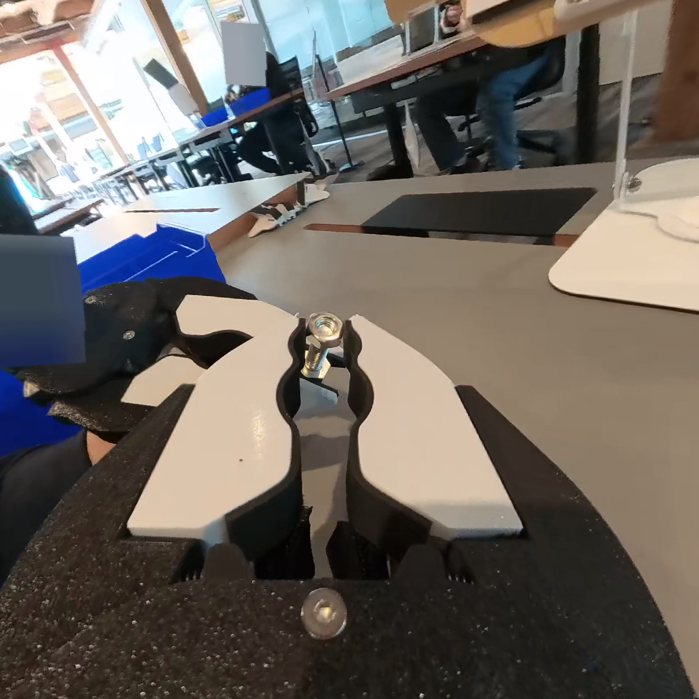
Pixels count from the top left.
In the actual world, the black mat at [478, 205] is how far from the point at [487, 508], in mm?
454 millimeters
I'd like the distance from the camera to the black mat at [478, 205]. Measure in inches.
18.0 inches
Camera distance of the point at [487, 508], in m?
0.067 meters
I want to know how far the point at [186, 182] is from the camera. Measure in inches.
178.9 inches
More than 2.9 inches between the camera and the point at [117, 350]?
Yes
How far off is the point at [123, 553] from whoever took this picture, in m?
0.056 meters
